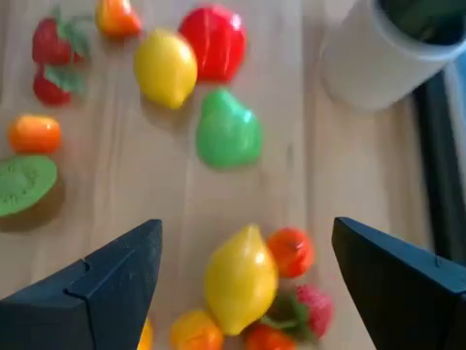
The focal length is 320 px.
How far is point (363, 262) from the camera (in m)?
0.088
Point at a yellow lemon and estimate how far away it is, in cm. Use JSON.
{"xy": [239, 277], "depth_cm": 17.7}
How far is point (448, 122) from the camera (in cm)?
24.5
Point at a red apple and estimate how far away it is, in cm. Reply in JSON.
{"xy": [215, 42], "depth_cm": 23.1}
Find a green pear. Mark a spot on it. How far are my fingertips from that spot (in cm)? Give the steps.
Where the fingertips would meet: at (253, 228), depth ~ 10.9 cm
Green pear: at (229, 131), depth ~ 21.8 cm
Forward = object depth - fingertip depth = 21.8 - 10.9 = 10.9 cm
Right of the fingertips ~ -0.6 cm
Down from the fingertips ~ -4.9 cm
Straight-line distance = sqrt(forward**2 + right**2 + down**2) = sqrt(10.9**2 + (-0.6)**2 + (-4.9)**2) = 12.0 cm
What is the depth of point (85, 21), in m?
0.244
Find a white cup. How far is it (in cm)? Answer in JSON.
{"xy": [392, 49], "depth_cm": 19.2}
